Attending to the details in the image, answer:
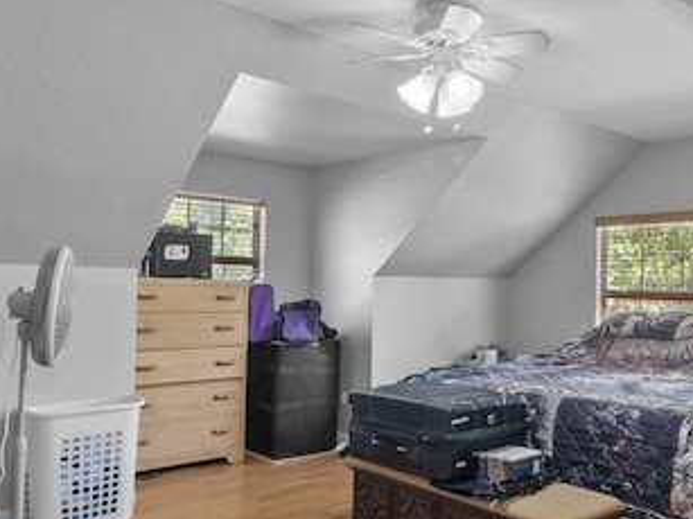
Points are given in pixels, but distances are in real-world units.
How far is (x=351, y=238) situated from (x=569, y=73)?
2376mm

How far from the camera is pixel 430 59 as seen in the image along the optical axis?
138 inches

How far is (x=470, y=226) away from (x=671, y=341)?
171 cm

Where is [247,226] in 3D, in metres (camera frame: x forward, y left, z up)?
(5.81, 0.77, 0.25)

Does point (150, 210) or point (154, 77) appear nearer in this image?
point (154, 77)

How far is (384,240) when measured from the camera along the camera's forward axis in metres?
5.30

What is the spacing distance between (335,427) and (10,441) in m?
2.30

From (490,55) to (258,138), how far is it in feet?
6.85

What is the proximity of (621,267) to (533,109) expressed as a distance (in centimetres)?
170

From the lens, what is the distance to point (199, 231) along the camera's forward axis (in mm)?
5502

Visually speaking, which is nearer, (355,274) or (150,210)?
(150,210)

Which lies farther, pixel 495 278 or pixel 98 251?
pixel 495 278

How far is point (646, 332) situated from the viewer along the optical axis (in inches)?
176

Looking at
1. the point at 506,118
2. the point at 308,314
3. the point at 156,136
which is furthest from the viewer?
the point at 308,314

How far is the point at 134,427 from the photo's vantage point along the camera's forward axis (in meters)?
3.89

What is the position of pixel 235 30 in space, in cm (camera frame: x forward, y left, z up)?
(332, 48, 103)

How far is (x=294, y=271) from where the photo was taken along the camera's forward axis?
6.01 m

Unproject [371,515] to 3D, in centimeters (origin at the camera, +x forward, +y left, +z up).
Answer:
(326, -13, -122)

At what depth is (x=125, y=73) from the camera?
3.31 m

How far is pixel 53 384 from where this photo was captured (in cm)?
397

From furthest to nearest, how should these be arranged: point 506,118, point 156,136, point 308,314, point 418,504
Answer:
point 308,314 > point 506,118 > point 156,136 > point 418,504

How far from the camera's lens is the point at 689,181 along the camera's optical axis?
4882mm

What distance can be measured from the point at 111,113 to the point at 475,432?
7.29ft
